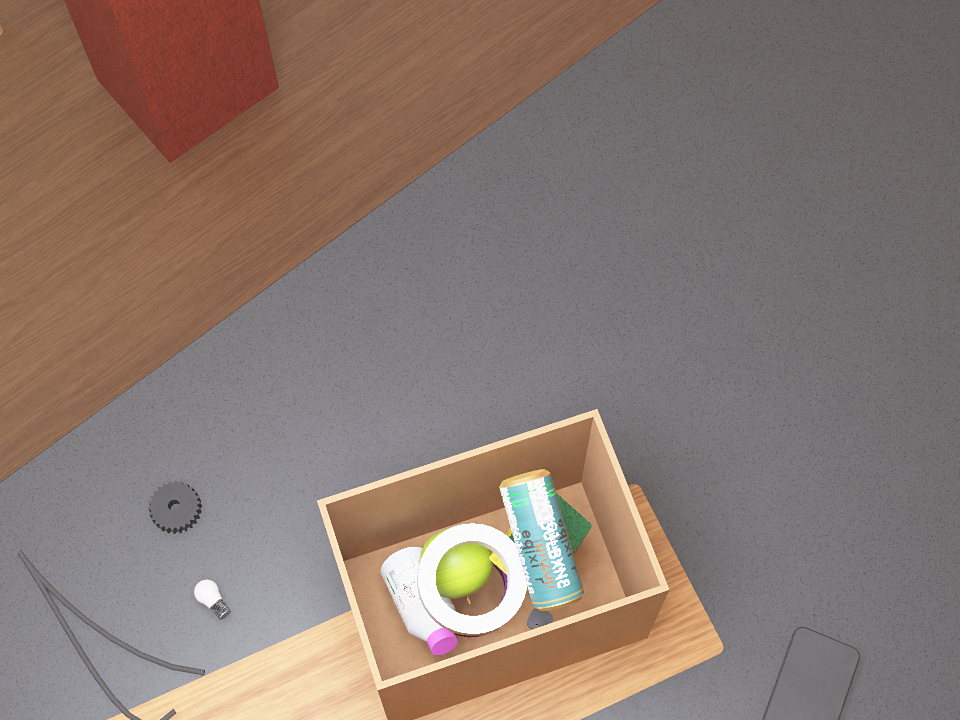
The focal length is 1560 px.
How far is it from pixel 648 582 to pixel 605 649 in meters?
0.15

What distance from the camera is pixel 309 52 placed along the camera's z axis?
2.89 m

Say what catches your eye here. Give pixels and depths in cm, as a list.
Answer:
- can (541, 540): 153.7 cm

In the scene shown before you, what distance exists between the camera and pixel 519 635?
1.51 metres

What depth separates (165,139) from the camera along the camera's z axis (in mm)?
2726

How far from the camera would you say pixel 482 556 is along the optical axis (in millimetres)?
1623

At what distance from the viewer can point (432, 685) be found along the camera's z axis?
1.56 meters

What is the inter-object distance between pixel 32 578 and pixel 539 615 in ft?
1.88

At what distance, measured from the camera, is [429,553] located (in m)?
1.57

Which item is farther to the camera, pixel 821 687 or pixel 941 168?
pixel 941 168

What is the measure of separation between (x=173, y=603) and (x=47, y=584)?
14.3cm

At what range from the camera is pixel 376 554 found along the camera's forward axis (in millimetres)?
1764

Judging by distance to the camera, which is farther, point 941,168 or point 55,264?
point 55,264

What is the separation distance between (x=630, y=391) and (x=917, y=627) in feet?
1.37

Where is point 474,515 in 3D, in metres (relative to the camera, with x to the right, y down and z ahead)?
(-0.006, 0.177, 1.772)

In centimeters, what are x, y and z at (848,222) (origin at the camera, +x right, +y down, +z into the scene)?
(45.6, -17.0, 192.7)

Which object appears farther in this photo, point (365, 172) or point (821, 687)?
point (365, 172)

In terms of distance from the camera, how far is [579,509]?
1.78 metres
